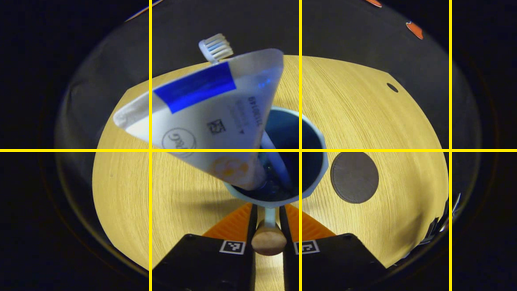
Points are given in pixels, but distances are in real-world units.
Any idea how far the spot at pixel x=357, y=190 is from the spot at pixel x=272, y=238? I'd say 22.0 cm.
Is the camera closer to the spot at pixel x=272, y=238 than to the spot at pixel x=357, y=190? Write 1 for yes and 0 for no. 1
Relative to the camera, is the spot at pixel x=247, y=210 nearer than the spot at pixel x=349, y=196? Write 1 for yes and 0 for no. 1
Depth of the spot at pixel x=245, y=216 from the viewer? Looks like 10.9 cm.
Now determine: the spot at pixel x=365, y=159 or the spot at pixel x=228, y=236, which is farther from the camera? It's the spot at pixel x=365, y=159.
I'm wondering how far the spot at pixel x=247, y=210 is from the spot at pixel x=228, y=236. I get 4.3 cm.
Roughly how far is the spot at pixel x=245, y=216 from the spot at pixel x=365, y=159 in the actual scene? approx 26.7 cm
